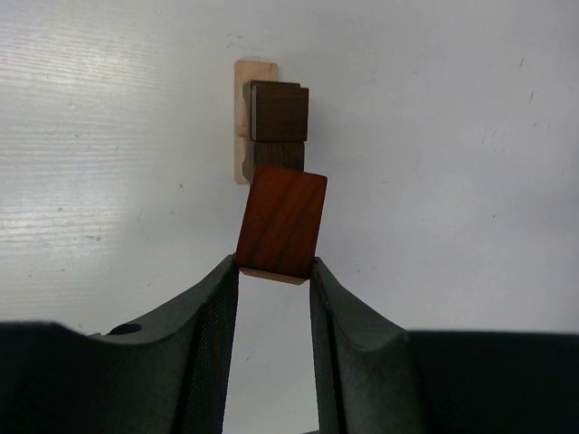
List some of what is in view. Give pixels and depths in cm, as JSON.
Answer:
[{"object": "reddish-brown block", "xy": [282, 221], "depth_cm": 13.6}]

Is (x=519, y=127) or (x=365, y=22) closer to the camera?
(x=365, y=22)

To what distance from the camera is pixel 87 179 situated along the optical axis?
0.257 m

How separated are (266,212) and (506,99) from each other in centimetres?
31.2

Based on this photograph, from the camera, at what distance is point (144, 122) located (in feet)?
0.842

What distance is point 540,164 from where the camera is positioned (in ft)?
1.200

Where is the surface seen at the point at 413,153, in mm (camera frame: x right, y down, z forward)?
(115, -60, 323)

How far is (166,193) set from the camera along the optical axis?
0.275 m

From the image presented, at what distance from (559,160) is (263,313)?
1.140ft

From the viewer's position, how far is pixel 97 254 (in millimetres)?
275

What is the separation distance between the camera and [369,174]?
0.317 m

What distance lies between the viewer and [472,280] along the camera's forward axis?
389 millimetres

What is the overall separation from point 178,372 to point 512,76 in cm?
38.6

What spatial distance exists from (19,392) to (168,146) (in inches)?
10.00

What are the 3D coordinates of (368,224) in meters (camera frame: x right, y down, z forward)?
(0.075, 0.005, 0.332)

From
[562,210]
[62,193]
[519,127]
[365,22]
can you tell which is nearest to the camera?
[62,193]

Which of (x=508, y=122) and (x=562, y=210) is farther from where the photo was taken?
(x=562, y=210)

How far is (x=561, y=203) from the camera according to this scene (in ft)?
1.281
